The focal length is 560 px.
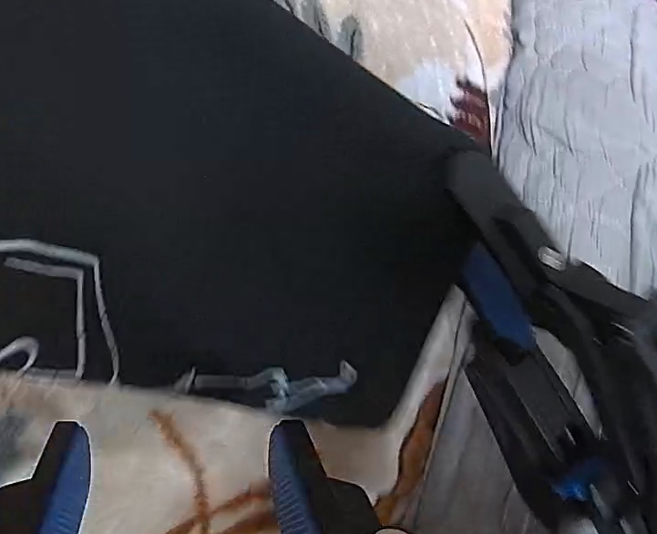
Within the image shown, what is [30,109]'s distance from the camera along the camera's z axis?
0.10 m

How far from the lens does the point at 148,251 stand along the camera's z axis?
0.13 meters

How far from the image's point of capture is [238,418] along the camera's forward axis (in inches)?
6.55

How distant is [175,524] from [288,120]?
0.12 m

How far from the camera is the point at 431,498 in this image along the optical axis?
0.28m

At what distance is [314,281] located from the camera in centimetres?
17.0

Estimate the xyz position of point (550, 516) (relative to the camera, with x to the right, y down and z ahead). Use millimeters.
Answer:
(83, 83, 173)

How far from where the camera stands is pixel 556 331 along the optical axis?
0.15 metres

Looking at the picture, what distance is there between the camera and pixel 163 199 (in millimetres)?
132

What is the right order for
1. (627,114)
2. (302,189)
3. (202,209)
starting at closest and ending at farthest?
(202,209)
(302,189)
(627,114)

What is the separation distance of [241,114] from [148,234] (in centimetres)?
4.2

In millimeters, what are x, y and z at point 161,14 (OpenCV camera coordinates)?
(-38, -63, 125)

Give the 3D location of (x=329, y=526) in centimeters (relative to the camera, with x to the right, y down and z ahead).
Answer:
(0.2, 4.1, 8.4)

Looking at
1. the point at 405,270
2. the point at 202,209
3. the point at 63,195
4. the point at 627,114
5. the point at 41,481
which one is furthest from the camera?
the point at 627,114

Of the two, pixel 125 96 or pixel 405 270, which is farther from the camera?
pixel 405 270

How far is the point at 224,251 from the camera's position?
0.480ft

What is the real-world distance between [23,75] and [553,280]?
0.14 metres

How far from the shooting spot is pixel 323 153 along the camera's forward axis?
0.17 meters

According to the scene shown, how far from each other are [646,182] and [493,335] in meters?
0.18

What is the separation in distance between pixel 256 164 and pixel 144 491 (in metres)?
0.10

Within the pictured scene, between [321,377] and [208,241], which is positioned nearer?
[208,241]

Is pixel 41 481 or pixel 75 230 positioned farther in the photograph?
pixel 75 230

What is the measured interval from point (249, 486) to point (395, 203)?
0.10 m
